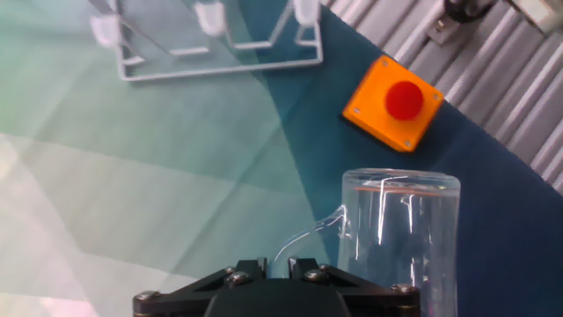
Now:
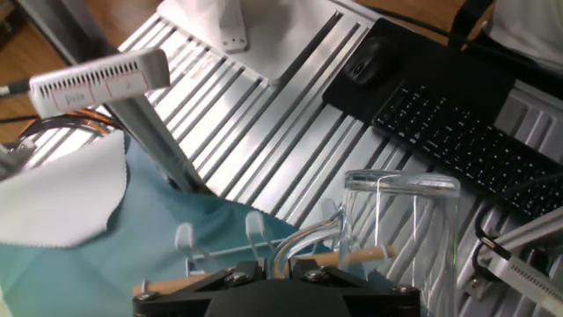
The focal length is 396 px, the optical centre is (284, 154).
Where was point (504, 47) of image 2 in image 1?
out of view
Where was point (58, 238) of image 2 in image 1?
out of view
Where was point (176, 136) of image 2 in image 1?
out of view
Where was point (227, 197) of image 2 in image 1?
out of view
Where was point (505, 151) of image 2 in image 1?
out of view
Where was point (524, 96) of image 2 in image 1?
out of view
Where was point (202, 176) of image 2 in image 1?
out of view
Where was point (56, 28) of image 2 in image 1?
out of view
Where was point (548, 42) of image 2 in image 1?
out of view
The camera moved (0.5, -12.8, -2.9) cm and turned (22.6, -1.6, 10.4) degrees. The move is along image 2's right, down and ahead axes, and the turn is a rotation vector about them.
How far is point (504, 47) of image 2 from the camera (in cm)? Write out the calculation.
In image 1: out of view, so can't triangulate
Depth by eye ≈ 94.3 cm
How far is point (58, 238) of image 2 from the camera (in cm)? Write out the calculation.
In image 1: out of view, so can't triangulate
Depth by eye ≈ 58.5 cm
